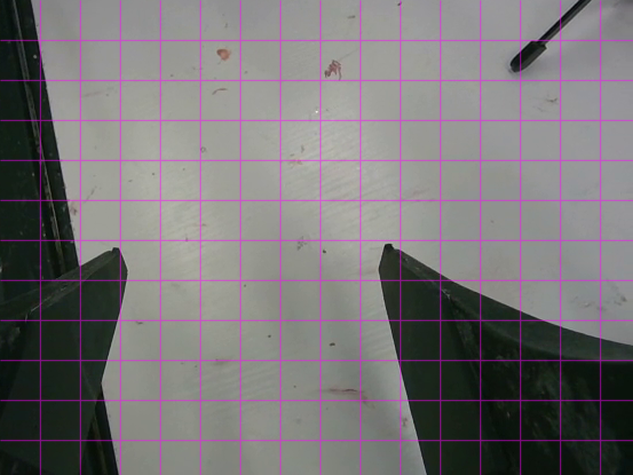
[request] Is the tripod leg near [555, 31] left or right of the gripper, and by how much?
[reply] From here, 0.20 metres to the right.
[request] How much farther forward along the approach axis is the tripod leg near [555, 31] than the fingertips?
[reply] 0.19 metres or so.
